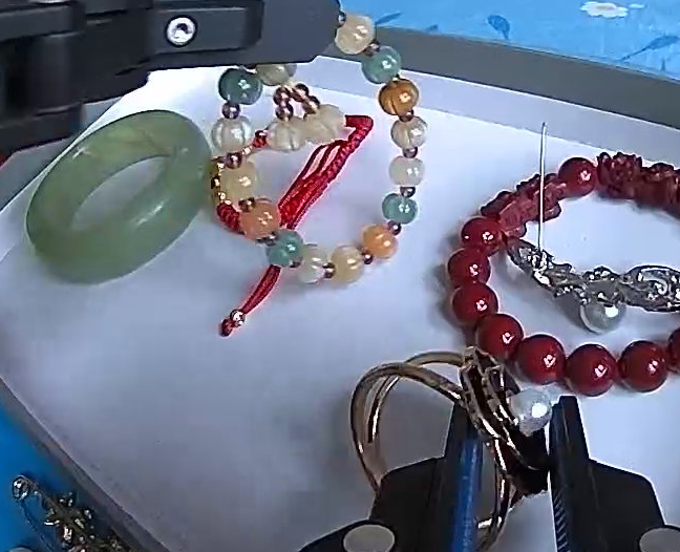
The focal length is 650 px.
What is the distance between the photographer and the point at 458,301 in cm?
15.9

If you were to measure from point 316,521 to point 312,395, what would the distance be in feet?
0.112

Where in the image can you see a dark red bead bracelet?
(613, 282)

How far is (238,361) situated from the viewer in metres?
0.180

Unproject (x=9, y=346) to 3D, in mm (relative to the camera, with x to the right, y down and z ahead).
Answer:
(-125, 26, 218)

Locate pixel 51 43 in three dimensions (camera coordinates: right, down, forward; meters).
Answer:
(-0.044, -0.032, 0.084)

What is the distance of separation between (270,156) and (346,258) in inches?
2.87

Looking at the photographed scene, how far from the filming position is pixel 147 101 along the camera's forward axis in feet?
0.940

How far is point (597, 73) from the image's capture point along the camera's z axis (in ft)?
0.573

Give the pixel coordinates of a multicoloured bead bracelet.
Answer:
(319, 156)

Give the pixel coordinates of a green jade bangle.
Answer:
[120,195]

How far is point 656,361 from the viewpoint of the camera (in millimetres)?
129

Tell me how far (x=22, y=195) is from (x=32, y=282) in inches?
1.70

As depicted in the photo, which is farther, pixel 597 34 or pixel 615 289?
pixel 597 34

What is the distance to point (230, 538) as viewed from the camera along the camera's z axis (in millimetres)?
147

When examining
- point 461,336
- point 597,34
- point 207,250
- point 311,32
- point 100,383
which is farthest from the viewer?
point 597,34

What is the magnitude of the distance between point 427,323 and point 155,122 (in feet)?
0.482

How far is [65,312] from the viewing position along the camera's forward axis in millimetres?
219

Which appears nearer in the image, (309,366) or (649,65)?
(309,366)

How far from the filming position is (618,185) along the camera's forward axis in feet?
0.553

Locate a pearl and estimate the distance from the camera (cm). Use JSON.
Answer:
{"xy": [532, 411], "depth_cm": 11.5}
